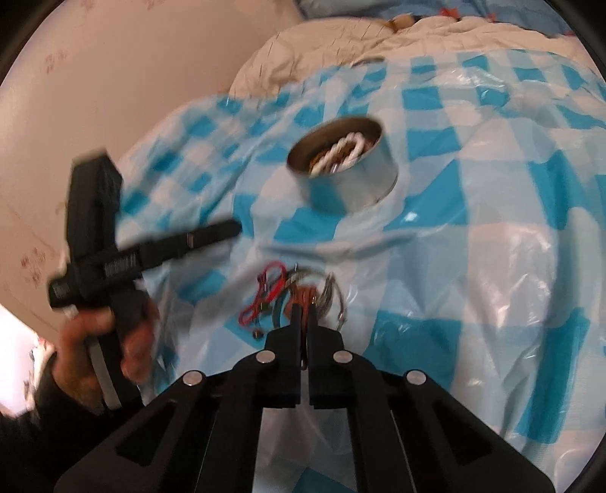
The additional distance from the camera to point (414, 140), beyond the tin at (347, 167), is 1.5 in.
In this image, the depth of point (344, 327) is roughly 5.6 in.
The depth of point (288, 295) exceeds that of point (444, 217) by 2.5 in.
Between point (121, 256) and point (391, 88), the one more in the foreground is point (121, 256).
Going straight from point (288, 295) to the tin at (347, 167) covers 4.3 in.
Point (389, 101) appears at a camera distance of 10.0 in.
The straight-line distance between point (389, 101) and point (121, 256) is 13.4 in.
